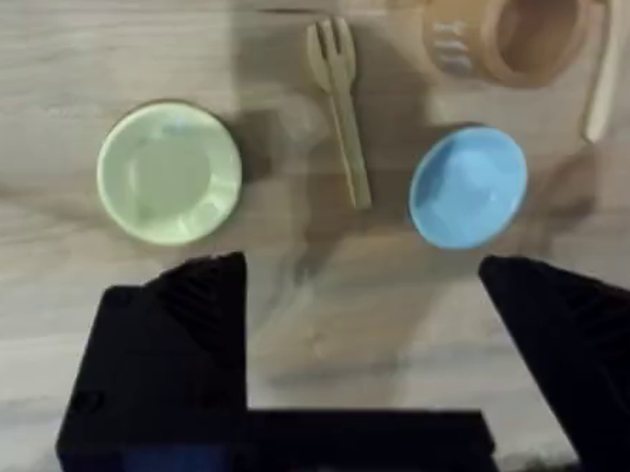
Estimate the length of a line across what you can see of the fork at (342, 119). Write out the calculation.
True span: about 11.3 cm
Edge pixels: (325, 19), (357, 208)
Span in the image = sqrt((357 - 325)^2 + (208 - 19)^2) = 192 px
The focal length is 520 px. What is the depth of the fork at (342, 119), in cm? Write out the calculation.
Distance from the camera = focal length * true span / span in the image = 520 * 11.3 / 192 = 30.6 cm
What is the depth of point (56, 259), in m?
0.303
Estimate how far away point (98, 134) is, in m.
0.281
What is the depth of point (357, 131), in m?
0.308
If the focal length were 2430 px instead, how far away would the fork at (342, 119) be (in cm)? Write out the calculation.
Distance from the camera = focal length * true span / span in the image = 2430 * 11.3 / 192 = 143.0 cm
